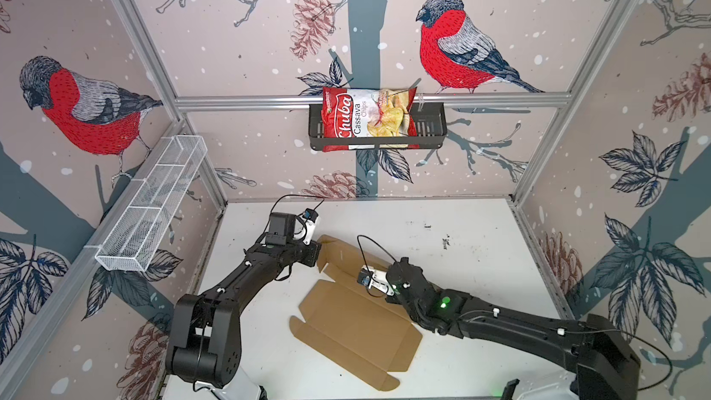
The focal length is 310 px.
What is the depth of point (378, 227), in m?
1.189
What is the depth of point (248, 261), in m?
0.603
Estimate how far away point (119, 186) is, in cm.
75.7
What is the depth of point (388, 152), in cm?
113.1
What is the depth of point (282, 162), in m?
1.148
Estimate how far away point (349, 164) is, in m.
1.157
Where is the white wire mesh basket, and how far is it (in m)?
(134, 243), 0.710 m
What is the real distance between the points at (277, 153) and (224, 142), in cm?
18.3
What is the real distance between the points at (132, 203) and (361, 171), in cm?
73.3
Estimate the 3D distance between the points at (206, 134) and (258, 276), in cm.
69.6
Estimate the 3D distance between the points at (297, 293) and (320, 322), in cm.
11.8
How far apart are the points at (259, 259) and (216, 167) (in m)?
0.686
